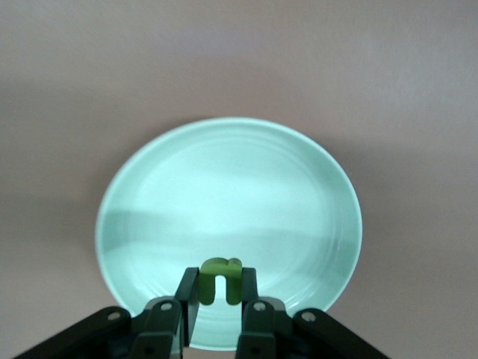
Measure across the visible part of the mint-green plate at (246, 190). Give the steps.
True span ≈ 18.9 cm
Edges: (98, 216), (360, 216)
Span in the image = 360 − 98 = 262 px
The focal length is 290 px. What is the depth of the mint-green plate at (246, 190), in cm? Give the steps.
Depth = focal length × true span ÷ span in the image = 290 × 18.9 ÷ 262 = 20.9 cm
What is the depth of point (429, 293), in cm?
28.1
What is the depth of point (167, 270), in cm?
24.0
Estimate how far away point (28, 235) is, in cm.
22.7
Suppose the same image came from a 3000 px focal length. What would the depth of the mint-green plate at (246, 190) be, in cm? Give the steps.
Depth = focal length × true span ÷ span in the image = 3000 × 18.9 ÷ 262 = 216.4 cm
